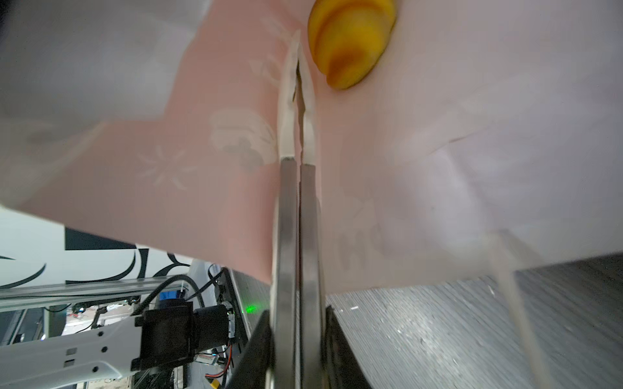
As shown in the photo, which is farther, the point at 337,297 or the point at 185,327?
the point at 185,327

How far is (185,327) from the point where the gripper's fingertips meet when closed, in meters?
0.32

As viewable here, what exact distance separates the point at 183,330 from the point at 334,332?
1.119 ft

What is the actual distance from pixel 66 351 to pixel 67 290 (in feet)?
1.32

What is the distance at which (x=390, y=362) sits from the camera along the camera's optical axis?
16.9 cm

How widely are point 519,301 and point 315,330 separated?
0.414 feet

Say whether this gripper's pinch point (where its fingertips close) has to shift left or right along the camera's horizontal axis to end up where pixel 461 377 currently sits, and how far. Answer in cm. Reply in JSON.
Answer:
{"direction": "right", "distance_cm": 10.2}

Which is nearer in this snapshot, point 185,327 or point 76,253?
point 185,327

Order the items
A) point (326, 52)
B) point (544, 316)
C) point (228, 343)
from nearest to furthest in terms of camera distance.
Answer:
point (544, 316)
point (326, 52)
point (228, 343)

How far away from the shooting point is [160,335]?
30.6 centimetres

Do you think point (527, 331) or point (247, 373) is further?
point (527, 331)

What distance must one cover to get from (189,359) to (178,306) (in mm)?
73

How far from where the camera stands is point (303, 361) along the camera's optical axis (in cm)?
6.4

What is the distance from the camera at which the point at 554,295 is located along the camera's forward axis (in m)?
0.11

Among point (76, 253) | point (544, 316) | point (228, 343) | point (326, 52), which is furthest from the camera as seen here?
point (76, 253)

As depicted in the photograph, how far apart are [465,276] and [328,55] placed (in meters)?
0.17

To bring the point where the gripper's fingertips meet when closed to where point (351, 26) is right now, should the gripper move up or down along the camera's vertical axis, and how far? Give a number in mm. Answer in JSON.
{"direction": "up", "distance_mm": 161}

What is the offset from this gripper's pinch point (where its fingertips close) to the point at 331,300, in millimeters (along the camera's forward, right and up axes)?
(130, 36, -50)

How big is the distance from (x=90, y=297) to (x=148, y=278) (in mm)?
125

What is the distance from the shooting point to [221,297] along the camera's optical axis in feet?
1.40

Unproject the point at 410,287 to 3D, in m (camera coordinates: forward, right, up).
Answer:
(0.164, 0.085, -0.064)

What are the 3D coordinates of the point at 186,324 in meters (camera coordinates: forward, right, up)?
(0.331, -0.168, -0.181)

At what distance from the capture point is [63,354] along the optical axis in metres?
0.26

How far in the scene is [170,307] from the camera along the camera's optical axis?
327 mm

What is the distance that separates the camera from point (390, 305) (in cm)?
17.4

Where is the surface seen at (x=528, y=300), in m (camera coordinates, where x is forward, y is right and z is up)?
(0.114, 0.122, -0.051)

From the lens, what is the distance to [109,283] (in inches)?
23.15
